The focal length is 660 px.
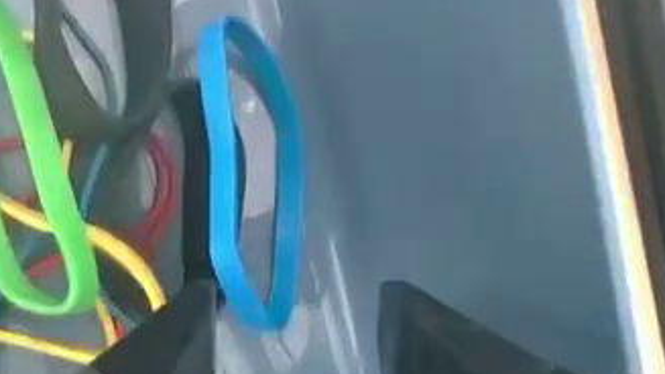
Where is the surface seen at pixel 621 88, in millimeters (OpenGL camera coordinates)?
(76, 26, -192)

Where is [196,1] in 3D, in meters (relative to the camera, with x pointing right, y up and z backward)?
(-0.031, 0.042, -0.146)

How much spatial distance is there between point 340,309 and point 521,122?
0.073m

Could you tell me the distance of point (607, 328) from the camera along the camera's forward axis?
10.2cm

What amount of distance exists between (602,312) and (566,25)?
4.1 centimetres

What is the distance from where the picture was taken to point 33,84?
11.4 cm

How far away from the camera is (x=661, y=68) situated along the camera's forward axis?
194 millimetres

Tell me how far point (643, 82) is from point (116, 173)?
0.143 m

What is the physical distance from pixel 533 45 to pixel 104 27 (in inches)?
3.42

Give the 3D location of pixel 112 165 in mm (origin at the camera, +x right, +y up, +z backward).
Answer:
(-47, 5, -137)

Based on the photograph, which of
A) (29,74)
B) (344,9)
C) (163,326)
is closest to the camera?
(163,326)

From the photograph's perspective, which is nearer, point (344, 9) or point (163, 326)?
point (163, 326)

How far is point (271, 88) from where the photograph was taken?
0.139 meters

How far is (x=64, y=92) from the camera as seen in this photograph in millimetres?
126

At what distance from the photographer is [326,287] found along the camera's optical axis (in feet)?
0.528

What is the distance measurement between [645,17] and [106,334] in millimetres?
164

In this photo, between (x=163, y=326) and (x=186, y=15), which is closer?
(x=163, y=326)

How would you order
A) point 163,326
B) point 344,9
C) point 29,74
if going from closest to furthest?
point 163,326
point 29,74
point 344,9

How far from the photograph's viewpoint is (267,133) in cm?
14.9

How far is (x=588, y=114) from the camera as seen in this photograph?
98 millimetres

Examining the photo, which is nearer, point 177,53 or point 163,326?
point 163,326

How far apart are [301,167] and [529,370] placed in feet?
0.239

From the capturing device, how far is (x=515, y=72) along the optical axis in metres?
0.104
